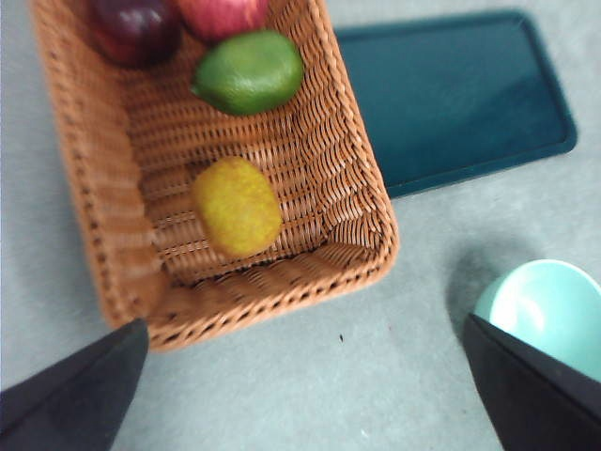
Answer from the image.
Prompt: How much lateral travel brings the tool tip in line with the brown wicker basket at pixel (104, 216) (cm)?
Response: 12.3 cm to the left, roughly.

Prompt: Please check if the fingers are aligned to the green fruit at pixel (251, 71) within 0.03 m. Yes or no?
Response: No.

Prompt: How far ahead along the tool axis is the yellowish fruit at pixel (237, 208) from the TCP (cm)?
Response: Still 16.1 cm.

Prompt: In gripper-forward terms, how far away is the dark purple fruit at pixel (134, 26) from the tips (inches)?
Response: 8.2 in in the pointing direction.

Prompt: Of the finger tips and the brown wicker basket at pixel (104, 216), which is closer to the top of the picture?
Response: The brown wicker basket at pixel (104, 216) is nearer the top of the picture than the finger tips.

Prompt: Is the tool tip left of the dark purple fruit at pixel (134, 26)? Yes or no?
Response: No.

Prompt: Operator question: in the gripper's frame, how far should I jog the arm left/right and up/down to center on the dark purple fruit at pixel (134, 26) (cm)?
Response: It's 11.6 cm to the left and 9.5 cm up in the gripper's frame.

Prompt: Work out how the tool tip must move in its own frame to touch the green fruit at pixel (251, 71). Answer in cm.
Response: The hand-frame displacement from the fingertips to the green fruit at pixel (251, 71) is 4.1 cm to the left, 6.7 cm up and 21.5 cm forward.

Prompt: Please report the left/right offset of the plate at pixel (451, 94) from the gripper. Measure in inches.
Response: I'd say 5.4 in to the right.

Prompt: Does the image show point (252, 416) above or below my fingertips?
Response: In the image, point (252, 416) is below the fingertips.

